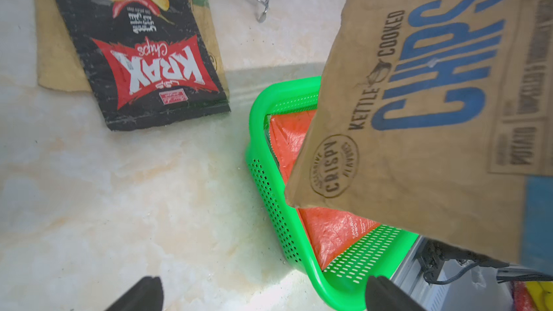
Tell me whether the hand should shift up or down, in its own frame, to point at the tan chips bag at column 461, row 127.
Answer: You'd move up.
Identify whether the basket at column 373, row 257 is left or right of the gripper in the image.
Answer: Pretty sure it's right.
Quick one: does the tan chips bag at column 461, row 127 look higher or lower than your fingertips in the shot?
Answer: The tan chips bag at column 461, row 127 is higher in the shot.
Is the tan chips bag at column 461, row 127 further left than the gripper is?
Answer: no
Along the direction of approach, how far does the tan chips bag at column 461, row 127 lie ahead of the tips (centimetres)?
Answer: 2.9 centimetres from the fingertips.
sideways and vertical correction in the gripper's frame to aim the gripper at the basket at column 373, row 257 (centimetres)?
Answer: Move 16.0 centimetres to the right and 16.4 centimetres down.
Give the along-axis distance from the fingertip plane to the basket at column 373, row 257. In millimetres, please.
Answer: It's 151 millimetres.
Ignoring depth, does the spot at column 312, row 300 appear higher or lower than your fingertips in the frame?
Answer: In the frame, the spot at column 312, row 300 appears lower than the fingertips.
